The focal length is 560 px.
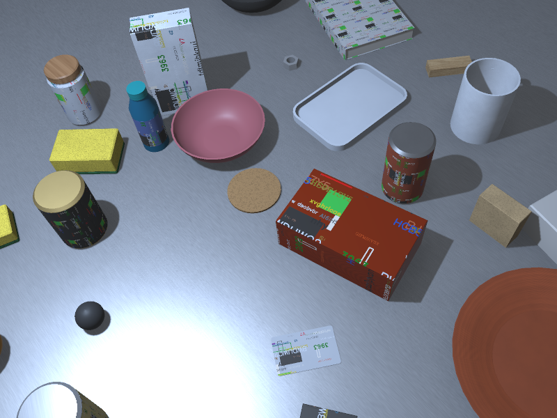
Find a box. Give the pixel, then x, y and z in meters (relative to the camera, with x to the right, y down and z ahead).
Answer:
(499, 215), at (0.310, 0.009, 0.779)

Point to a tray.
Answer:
(349, 106)

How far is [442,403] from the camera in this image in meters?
0.70

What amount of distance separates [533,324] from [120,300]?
576 millimetres

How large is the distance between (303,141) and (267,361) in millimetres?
383

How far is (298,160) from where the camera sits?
0.93m

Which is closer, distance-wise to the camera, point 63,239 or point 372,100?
point 63,239

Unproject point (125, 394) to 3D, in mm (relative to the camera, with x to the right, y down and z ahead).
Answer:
(-201, 244, 732)

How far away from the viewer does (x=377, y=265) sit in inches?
28.99

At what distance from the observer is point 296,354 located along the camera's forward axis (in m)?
0.74

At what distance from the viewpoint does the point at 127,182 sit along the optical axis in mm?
925

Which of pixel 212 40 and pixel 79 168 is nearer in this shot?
pixel 79 168

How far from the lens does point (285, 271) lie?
816 millimetres

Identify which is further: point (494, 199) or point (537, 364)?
point (494, 199)

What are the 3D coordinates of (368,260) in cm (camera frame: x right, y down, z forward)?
(12.0, 6.8, 74.2)

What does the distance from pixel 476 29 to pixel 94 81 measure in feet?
2.44

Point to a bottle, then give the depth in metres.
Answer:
(147,117), 0.887 metres

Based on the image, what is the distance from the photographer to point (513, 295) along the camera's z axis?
0.76 meters

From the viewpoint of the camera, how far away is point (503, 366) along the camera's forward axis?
71.6 cm

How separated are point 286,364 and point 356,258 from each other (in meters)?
0.17
